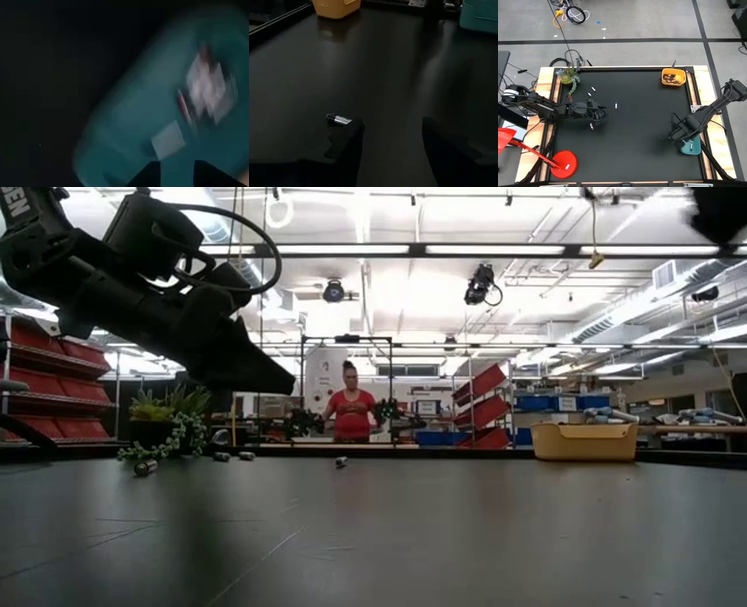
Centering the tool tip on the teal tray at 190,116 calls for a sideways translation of 0.022 m right.
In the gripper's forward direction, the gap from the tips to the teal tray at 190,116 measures 0.115 m.
